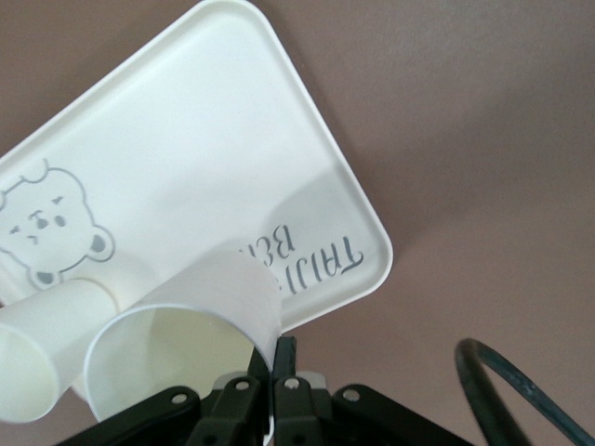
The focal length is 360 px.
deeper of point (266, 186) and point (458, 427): point (458, 427)
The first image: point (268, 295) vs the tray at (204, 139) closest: point (268, 295)
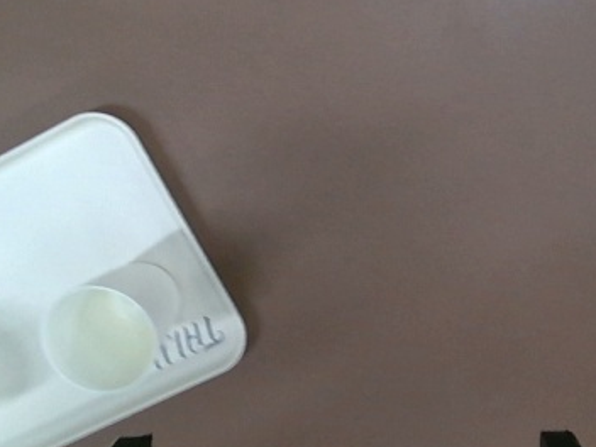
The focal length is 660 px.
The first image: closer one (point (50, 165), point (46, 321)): point (46, 321)
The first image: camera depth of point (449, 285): 27cm
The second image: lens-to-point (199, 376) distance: 53cm
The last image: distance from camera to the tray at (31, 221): 53cm
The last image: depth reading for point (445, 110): 46cm
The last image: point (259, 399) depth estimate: 54cm
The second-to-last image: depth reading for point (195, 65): 24cm
